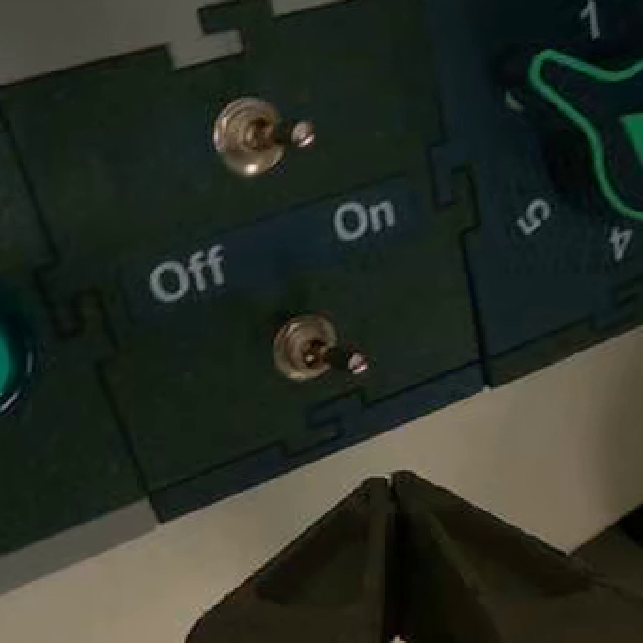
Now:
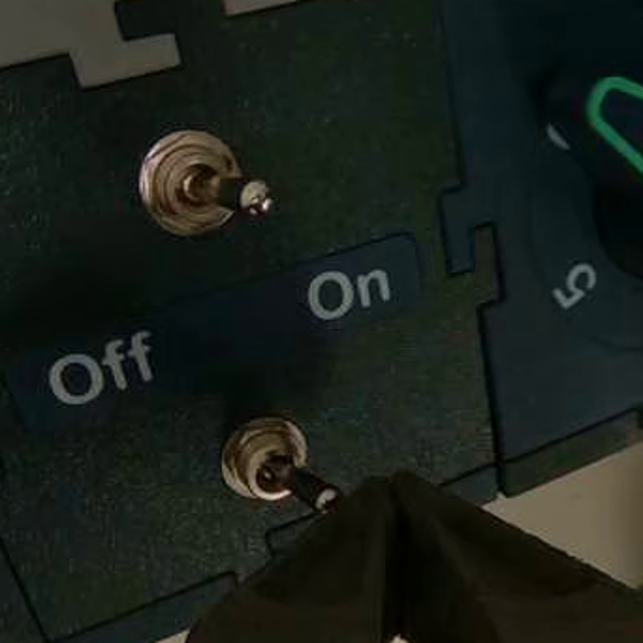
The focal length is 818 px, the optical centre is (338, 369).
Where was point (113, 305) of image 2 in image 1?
[195, 226]
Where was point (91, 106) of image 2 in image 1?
[182, 81]
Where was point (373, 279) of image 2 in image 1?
[381, 209]
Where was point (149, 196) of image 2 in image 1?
[220, 145]
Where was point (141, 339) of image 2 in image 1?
[216, 251]
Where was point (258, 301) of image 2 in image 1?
[299, 225]
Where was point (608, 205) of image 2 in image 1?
[554, 152]
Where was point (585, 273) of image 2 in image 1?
[541, 206]
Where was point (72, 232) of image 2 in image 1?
[168, 171]
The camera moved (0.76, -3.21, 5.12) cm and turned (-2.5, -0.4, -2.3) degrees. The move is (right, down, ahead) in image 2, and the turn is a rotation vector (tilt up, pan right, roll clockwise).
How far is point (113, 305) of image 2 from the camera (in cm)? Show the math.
Match in image 1: (195, 226)
Lens distortion: small
With the camera's turn undone = (195, 226) rotated by (2.5, 0.4, 2.3) degrees = (206, 184)
Disparity in y = 184 − 305 = -121 px
Pixels from centre = 184 − 369 = -185 px
Depth = (focal length × move down − pixels from centre × move ahead) ÷ disparity = (818 × (-3.21) − (-185) × 5.12) ÷ (-121) = (-2625.78 − (-947.2)) ÷ (-121) = -1678.58 ÷ (-121) = 13.9 cm
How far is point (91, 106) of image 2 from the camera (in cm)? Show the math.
Match in image 1: (182, 81)
Lens distortion: small
With the camera's turn undone = (182, 81) rotated by (2.5, 0.4, 2.3) degrees = (198, 35)
Disparity in x = 198 − 91 = 107 px
Pixels from centre = 198 − 338 = -140 px
Depth = (focal length × move right − pixels from centre × move ahead) ÷ disparity = (818 × 0.76 − (-140) × 5.12) ÷ 107 = (621.68 − (-716.8)) ÷ 107 = 1338.48 ÷ 107 = 12.5 cm
